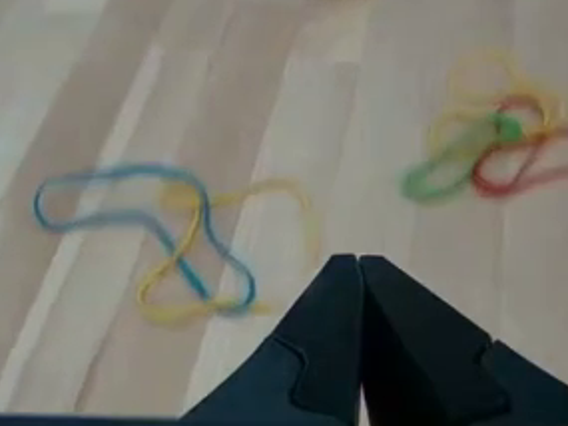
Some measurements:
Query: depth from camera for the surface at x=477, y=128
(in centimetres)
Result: About 37.8 cm
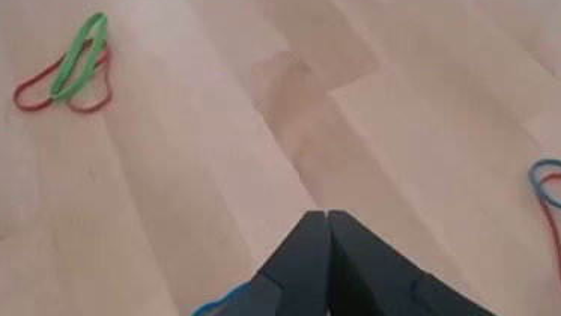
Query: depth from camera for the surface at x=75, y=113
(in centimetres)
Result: About 32.3 cm
